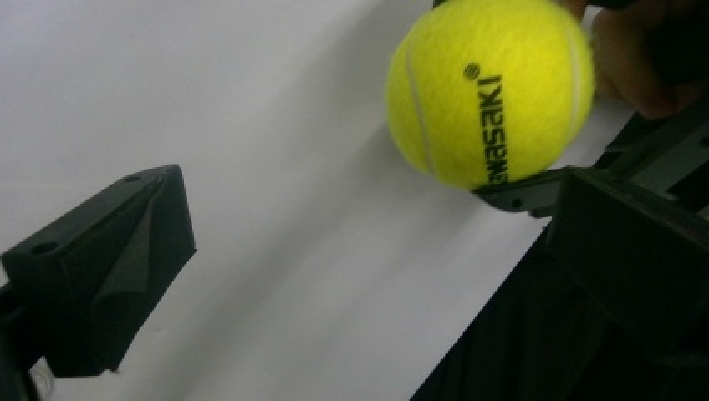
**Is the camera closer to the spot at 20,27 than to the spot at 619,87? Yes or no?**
yes

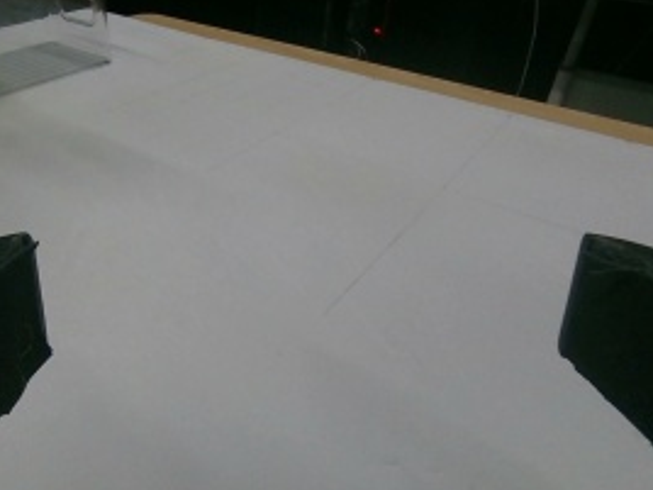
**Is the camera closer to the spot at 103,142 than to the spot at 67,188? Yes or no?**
no

